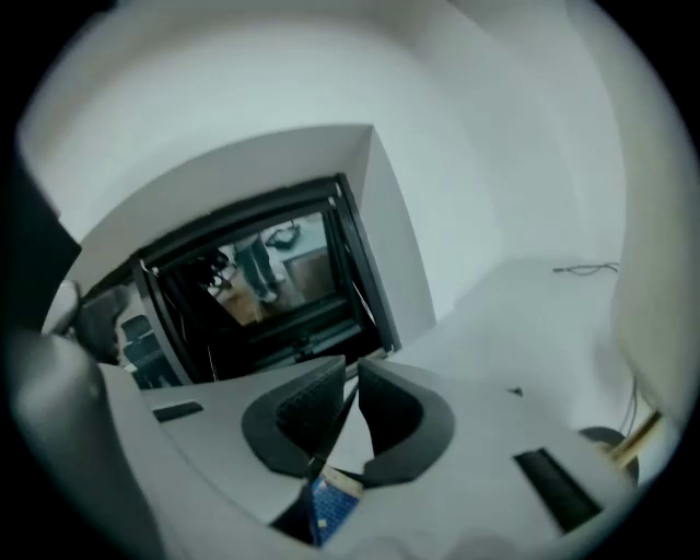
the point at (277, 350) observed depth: 101.0 cm
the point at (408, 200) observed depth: 41.5 cm
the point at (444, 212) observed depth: 46.6 cm
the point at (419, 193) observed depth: 42.8 cm
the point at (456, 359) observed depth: 29.0 cm
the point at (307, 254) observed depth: 139.2 cm
